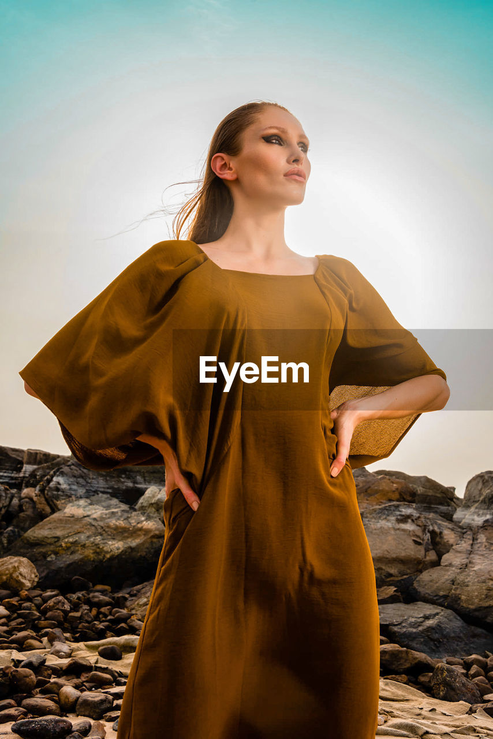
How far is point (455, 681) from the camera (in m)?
3.213
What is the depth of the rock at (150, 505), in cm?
550.8
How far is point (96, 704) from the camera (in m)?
2.682
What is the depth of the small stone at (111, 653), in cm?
353.9
